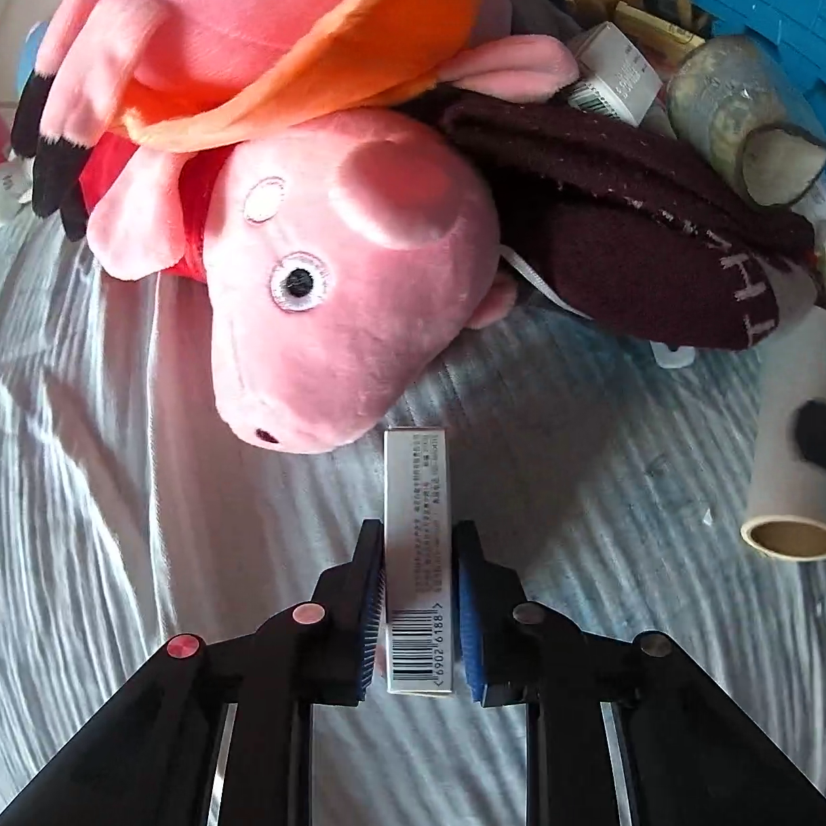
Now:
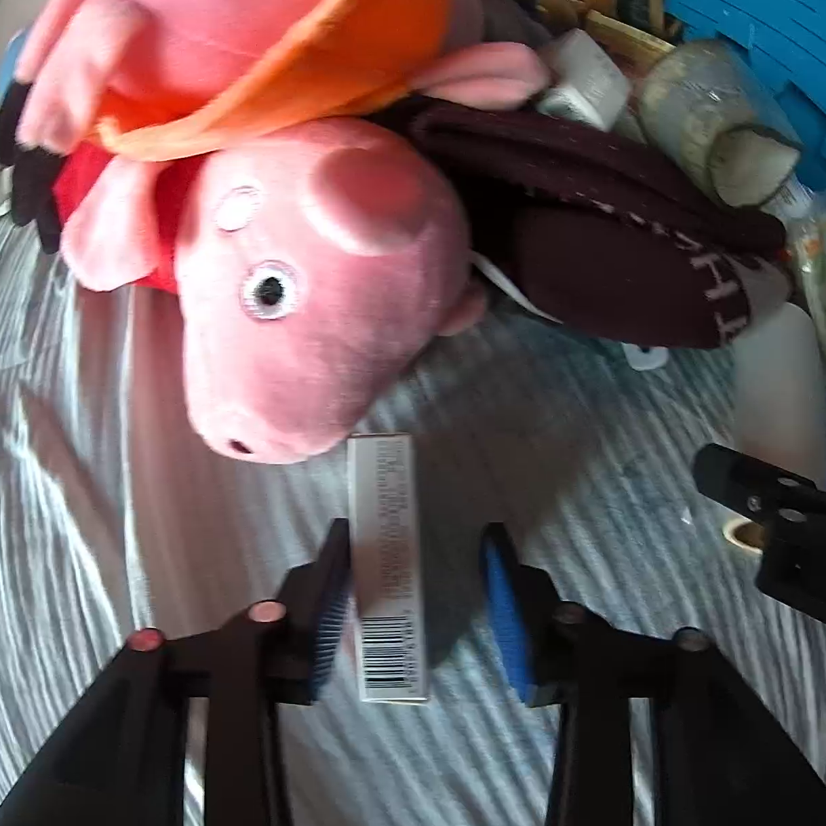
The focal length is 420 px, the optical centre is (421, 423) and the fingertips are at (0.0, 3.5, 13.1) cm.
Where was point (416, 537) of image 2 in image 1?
[447, 532]
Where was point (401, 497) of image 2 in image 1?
[433, 491]
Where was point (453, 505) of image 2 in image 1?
[478, 499]
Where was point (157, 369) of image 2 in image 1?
[183, 358]
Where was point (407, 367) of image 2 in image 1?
[436, 359]
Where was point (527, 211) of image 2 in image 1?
[557, 206]
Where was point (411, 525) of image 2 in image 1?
[442, 520]
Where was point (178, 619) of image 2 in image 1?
[200, 605]
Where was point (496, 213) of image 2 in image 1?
[526, 207]
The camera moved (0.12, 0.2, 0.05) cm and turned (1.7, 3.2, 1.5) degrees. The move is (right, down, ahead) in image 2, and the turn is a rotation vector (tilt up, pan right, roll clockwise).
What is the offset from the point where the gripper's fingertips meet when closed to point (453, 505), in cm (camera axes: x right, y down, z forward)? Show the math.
In image 1: (478, 499)
Lens distortion: small
With the camera's turn undone = (478, 499) rotated by (-1.7, -3.2, -1.5) degrees = (457, 510)
Disparity in y = 510 - 505 = 5 px, too small to triangulate
Estimated depth ~ 14.2 cm
Right of the camera = (x - centre x) * depth / focal length = (453 - 421) * 14.2 / 420 = 1.1 cm
Down from the camera = (y - centre y) * depth / focal length = (505 - 423) * 14.2 / 420 = 2.8 cm
From the fingertips = (right, down, depth) - fingertips = (1.1, 2.8, 14.2) - (0.0, 3.5, 13.1) = (1.1, -0.7, 1.1) cm
If I closed now, would that point be between the fingertips? maybe
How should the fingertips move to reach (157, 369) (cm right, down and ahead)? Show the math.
In image 1: (183, 358)
Lens distortion: too large to triangulate
Estimated depth ~ 15.4 cm
Right of the camera ~ -11.4 cm
Down from the camera ~ -2.3 cm
From the fingertips = (right, down, depth) - fingertips = (-11.4, -2.3, 15.4) - (0.0, 3.5, 13.1) = (-11.4, -5.8, 2.3) cm
If I closed now, would that point be between the fingertips? no
